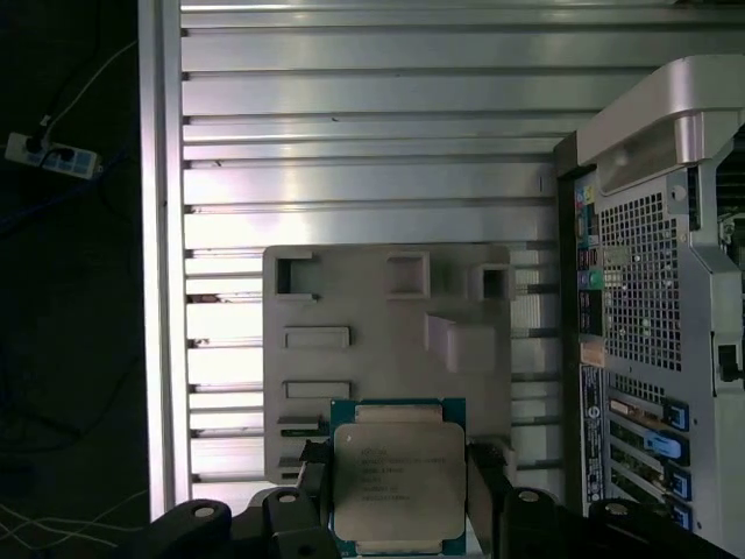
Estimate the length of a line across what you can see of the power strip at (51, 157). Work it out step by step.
Physical size ≈ 7.3 cm
Opposite edges: (49, 170), (55, 143)
Apparent size = √((55 − 49)² + (170 − 143)²) = 28 px
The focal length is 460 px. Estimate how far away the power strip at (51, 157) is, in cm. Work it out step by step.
Depth = focal length × physical size ÷ apparent size = 460 × 7.3 ÷ 28 = 119.9 cm
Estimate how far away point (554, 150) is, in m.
0.400
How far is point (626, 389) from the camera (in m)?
0.334
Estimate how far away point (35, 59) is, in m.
1.218
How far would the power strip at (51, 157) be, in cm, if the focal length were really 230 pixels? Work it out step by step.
Depth = focal length × physical size ÷ apparent size = 230 × 7.3 ÷ 28 = 60.0 cm
